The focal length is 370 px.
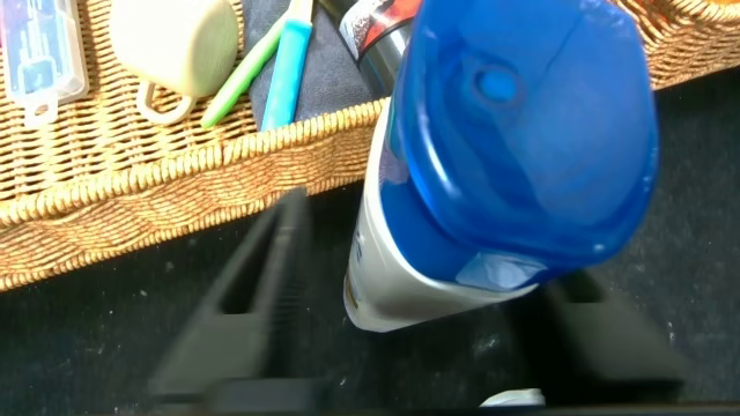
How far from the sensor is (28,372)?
0.17 meters

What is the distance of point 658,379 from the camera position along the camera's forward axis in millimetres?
67

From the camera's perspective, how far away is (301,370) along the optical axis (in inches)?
7.04

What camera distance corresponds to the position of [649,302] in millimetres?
205

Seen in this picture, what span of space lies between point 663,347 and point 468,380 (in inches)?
4.93

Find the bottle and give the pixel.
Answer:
(464, 208)

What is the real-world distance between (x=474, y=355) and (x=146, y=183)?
6.63 inches

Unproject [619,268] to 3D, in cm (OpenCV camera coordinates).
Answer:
(14.5, 3.5, 21.0)

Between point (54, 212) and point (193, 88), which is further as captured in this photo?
point (193, 88)

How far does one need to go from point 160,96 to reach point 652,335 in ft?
0.80

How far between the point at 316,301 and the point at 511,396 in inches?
4.18

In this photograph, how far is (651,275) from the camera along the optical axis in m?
0.21

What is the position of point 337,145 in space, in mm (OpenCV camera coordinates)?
(-12, -28, 170)

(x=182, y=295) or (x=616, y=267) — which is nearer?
(x=182, y=295)

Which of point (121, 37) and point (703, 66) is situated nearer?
point (121, 37)

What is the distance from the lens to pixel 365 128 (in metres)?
0.17

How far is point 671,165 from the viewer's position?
9.36 inches

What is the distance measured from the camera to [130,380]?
172 mm
